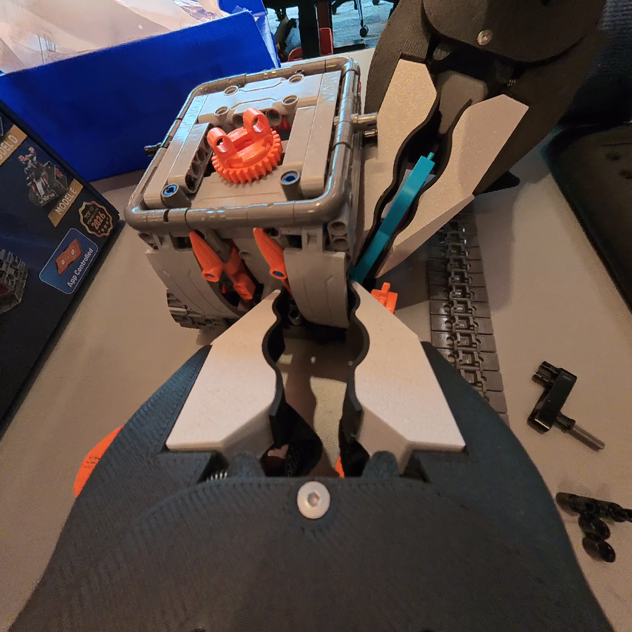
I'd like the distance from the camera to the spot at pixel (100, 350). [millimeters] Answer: 207 mm
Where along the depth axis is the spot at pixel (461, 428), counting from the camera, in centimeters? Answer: 7 cm
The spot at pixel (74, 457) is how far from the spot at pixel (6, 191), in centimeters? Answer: 19 cm
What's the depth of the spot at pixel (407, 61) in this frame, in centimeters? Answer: 13 cm
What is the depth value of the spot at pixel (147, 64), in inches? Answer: 9 in
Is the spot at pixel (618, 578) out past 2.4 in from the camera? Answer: yes
